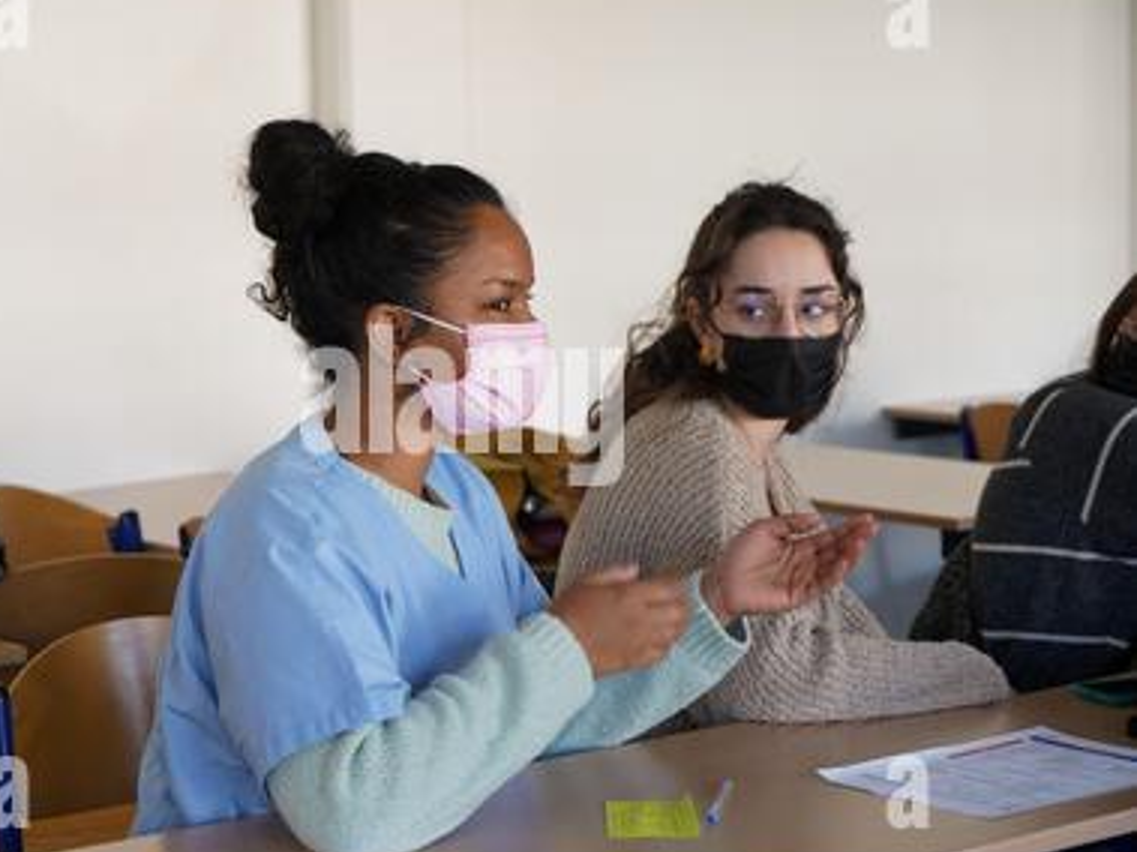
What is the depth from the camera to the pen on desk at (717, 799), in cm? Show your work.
Edge pixels: (727, 778), (708, 826)
Real span across the view ≈ 5.0 cm
Apparent span = √((727 - 708)² + (826 - 778)²) = 52 px
Focal length ≈ 2140 px
Depth = focal length · real span / apparent span = 2140 · 5.0 / 52 = 205.8 cm
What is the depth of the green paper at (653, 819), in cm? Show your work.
Edge pixels: (604, 821), (702, 818)
Real span across the view ≈ 9.3 cm
Apparent span = √((702 - 604)² + (821 - 818)²) = 98 px
Depth = focal length · real span / apparent span = 2140 · 9.3 / 98 = 203.1 cm
